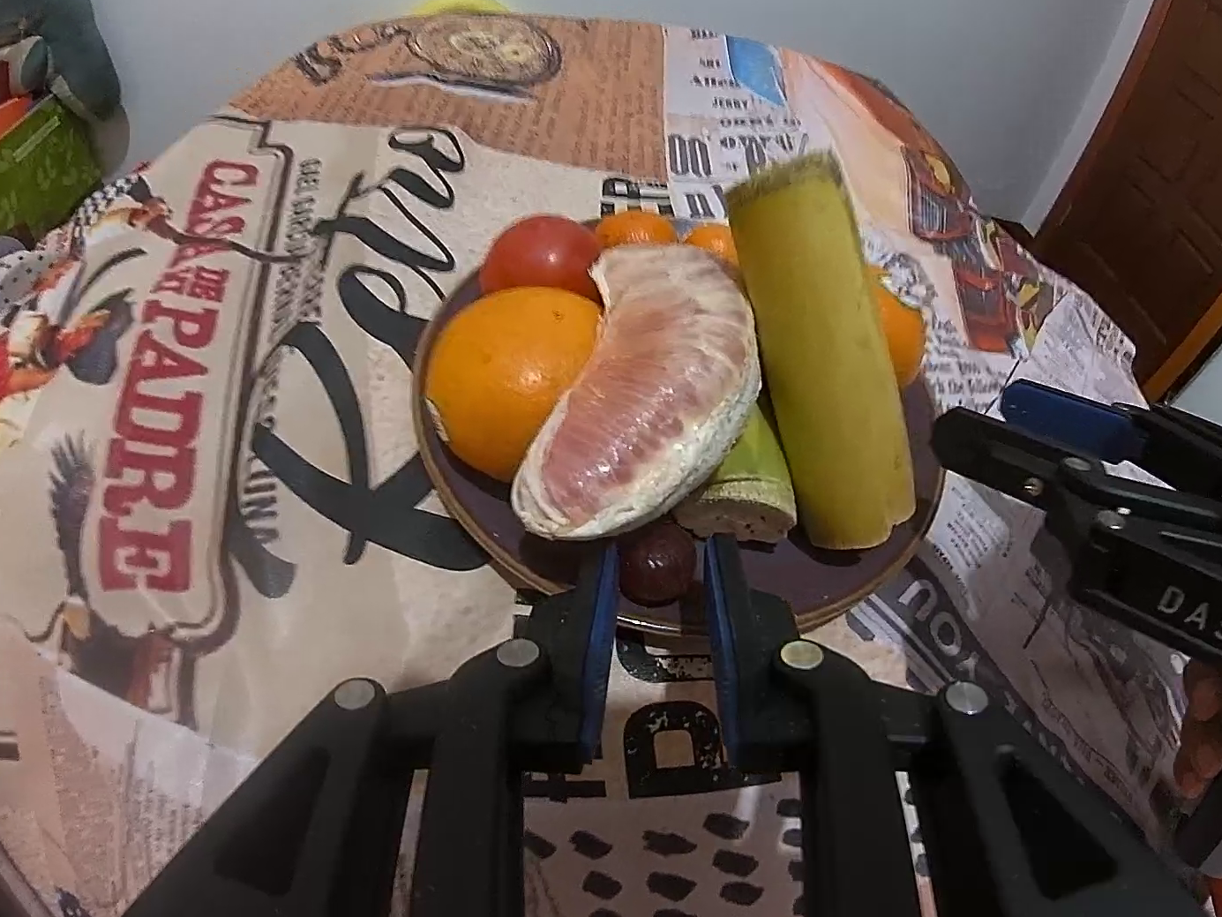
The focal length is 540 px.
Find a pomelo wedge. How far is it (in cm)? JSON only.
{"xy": [663, 395], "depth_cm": 12.4}
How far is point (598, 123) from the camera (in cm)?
34.8
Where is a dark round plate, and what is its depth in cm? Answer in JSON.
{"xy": [820, 582], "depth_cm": 14.7}
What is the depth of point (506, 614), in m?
0.140
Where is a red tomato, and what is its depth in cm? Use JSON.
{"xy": [541, 248], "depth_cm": 17.1}
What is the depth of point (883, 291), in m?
0.165
